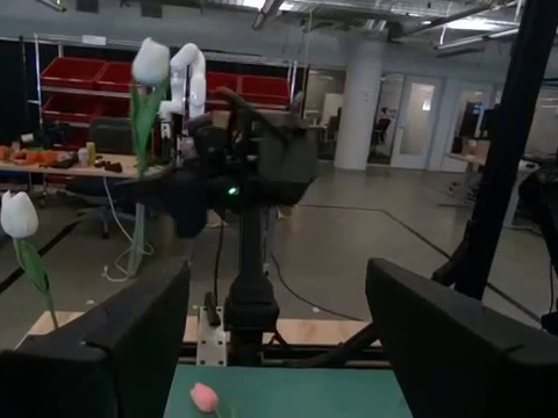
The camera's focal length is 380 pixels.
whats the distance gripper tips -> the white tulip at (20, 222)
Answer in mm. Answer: The white tulip at (20, 222) sits 334 mm from the gripper's fingertips.
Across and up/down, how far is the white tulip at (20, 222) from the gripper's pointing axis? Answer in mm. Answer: To line the gripper up with the white tulip at (20, 222) in its own frame, it should move 226 mm to the left and 75 mm down.
